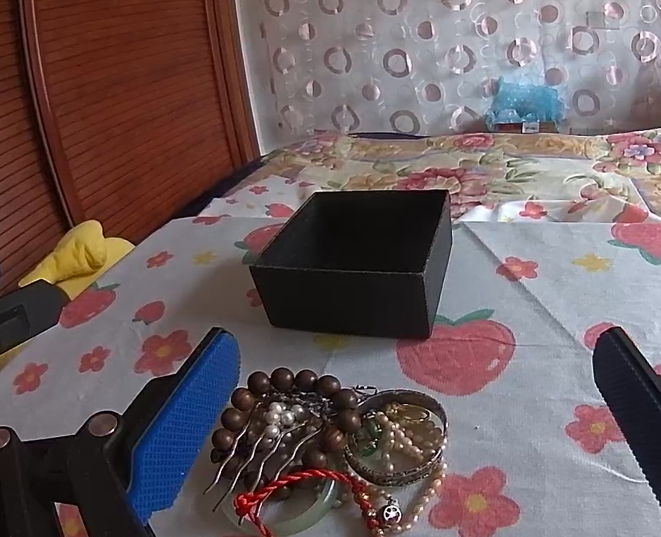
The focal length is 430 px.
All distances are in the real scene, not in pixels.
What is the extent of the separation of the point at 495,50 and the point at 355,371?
6.574 feet

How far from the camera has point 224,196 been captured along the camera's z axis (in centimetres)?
118.7

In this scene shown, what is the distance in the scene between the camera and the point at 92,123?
90.5 centimetres

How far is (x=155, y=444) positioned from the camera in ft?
0.246

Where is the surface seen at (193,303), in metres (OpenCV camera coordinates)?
(-0.128, 0.035, 0.389)

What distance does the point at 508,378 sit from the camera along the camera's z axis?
0.245 meters

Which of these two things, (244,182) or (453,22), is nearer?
(244,182)

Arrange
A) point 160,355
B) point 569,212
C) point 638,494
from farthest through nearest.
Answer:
point 569,212 > point 160,355 > point 638,494

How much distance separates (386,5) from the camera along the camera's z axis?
1824 millimetres

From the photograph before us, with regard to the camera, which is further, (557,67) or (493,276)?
(557,67)

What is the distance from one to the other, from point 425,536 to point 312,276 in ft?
0.582

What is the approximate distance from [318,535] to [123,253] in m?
0.671

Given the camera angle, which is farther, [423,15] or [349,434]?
[423,15]

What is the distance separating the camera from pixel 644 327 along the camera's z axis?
0.787 ft

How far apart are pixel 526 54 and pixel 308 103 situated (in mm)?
1180

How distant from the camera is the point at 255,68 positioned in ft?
7.375

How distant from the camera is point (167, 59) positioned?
1.098 metres

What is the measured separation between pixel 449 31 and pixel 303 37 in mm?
777

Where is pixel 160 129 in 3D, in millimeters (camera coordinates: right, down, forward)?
(-499, -373, 1129)

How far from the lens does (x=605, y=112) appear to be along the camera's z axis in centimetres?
168.2

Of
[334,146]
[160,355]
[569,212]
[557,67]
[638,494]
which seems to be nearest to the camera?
[638,494]

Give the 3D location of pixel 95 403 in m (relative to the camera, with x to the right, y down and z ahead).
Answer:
(-0.188, 0.109, 0.294)

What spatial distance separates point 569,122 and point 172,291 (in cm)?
202.3
